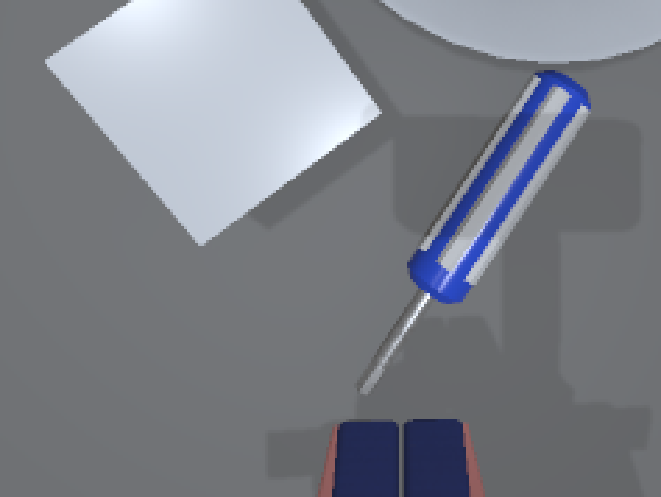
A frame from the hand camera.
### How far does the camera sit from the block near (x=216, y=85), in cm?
Around 14.1 cm.

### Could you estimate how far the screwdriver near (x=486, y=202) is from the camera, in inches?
Around 7.2 in.

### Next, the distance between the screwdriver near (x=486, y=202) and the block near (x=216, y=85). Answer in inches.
Around 3.4 in.

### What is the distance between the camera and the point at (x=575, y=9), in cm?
Around 17.3 cm.

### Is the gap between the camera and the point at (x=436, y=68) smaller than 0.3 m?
Yep.

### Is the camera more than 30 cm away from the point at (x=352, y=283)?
Nope.

